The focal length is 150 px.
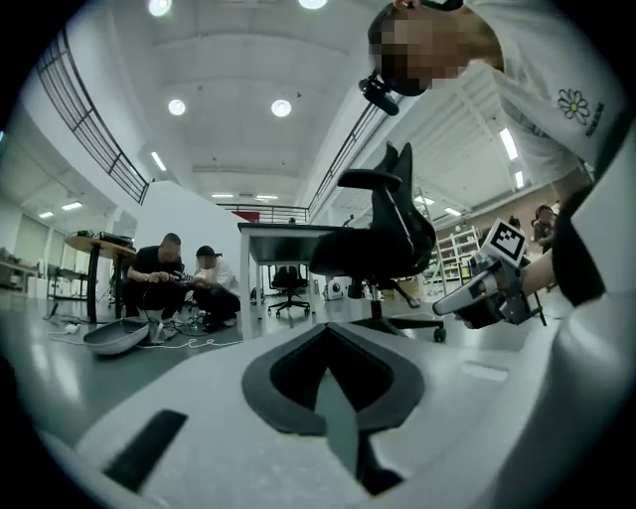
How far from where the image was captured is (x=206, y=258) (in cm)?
127.4

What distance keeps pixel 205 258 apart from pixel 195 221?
305.4 cm

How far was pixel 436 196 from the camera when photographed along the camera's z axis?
3.588m

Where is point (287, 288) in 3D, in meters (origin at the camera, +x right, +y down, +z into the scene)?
(-0.480, 0.512, 2.064)

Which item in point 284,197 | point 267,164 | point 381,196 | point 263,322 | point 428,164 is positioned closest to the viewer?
point 381,196

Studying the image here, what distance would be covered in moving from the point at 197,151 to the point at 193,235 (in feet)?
13.833

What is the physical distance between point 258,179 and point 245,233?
729.6 cm

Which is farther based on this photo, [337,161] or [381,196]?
[337,161]

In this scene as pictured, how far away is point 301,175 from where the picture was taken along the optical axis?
684.0cm

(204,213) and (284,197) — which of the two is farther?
(284,197)

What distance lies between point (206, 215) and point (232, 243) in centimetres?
109.5

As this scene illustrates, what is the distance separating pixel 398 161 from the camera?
73.2cm

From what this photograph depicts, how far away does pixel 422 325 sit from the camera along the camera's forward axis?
0.605m

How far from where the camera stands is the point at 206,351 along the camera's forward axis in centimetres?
64.0

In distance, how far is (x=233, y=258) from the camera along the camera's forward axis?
11.397ft

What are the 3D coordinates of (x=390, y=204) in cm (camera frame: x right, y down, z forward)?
(23.2, -16.4, 47.1)

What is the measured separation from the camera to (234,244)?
3574mm

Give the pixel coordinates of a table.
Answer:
(282,239)
